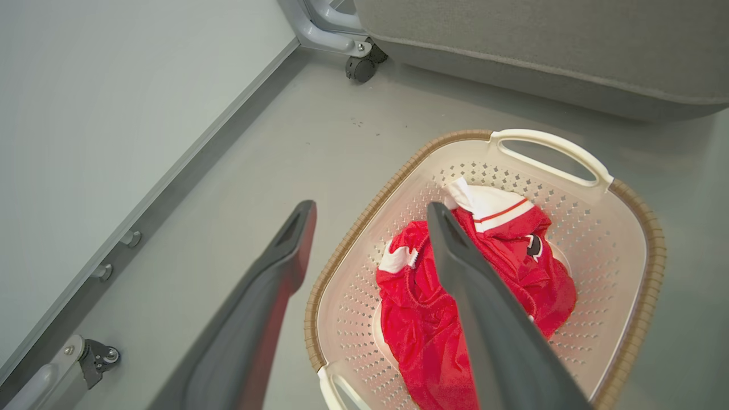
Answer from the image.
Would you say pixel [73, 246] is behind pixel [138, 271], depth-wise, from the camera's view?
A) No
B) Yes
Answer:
A)
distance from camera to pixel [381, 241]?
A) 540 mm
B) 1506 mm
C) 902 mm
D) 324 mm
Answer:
D)
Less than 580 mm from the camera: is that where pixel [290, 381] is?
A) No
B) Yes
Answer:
B)
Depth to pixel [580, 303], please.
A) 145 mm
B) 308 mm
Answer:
B)
